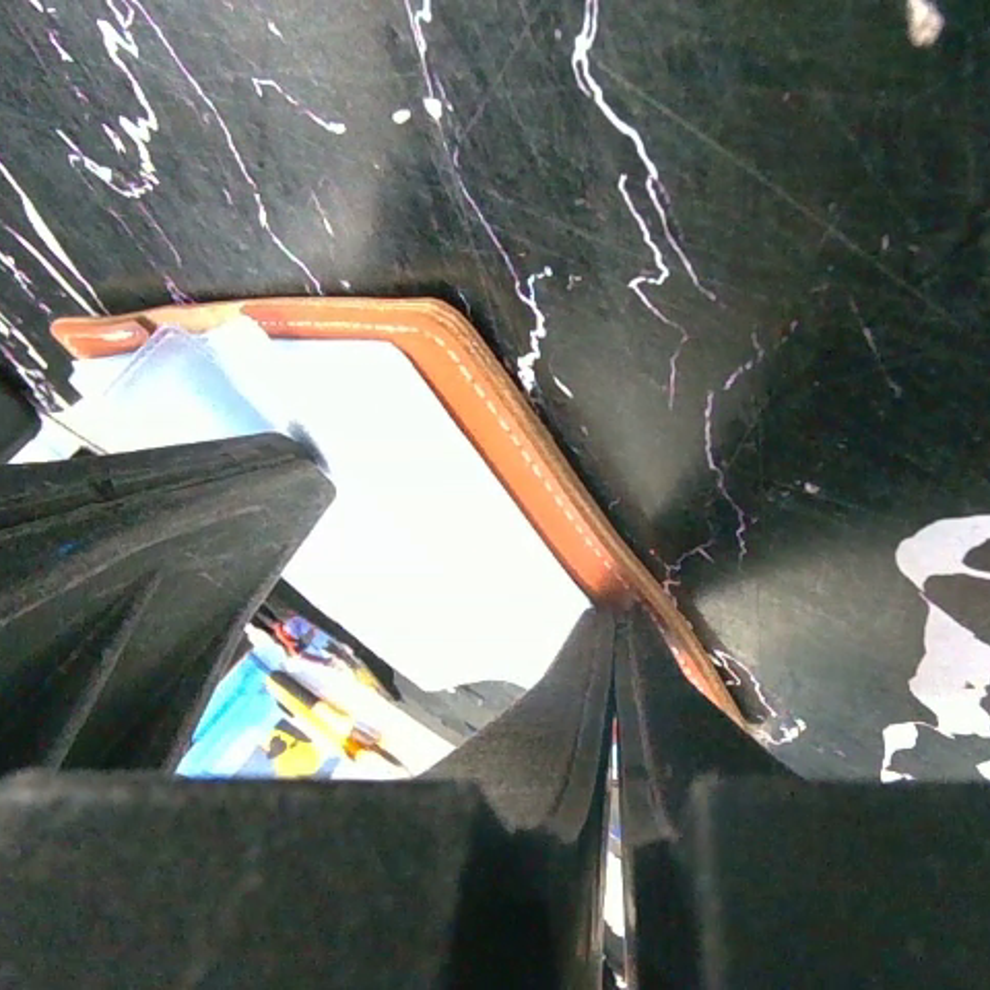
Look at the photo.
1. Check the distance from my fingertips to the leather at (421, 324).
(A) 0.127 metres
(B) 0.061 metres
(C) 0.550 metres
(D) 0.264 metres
(B) 0.061 metres
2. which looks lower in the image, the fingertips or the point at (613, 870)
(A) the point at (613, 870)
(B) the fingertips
(A) the point at (613, 870)
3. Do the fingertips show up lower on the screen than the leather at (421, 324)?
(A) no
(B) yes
(B) yes
